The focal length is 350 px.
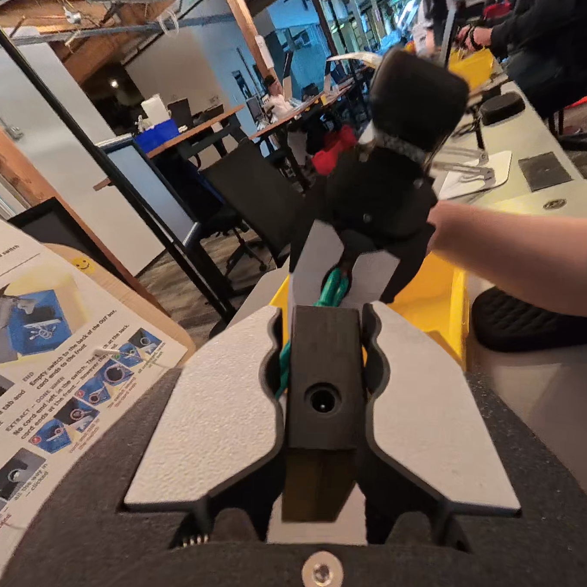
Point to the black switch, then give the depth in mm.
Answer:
[325,378], 105 mm

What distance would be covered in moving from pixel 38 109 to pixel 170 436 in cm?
619.4

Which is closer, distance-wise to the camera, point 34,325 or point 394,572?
point 394,572

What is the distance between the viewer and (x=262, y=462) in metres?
0.066

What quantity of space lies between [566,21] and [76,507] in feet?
7.107

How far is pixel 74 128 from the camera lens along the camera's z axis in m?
1.851

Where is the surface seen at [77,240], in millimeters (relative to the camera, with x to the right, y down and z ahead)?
(-526, -123, 944)

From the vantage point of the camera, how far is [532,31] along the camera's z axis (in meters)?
1.534

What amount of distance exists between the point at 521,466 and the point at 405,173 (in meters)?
0.211

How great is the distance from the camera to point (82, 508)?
61 mm

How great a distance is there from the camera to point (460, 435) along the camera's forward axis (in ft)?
0.227

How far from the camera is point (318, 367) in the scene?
0.355ft

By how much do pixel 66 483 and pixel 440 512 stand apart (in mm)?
69

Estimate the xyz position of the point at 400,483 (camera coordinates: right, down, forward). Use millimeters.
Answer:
(21, 37, 62)

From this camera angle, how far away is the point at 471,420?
2.87 inches

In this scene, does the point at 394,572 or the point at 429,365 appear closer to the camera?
the point at 394,572

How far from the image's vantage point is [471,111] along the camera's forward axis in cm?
140.3
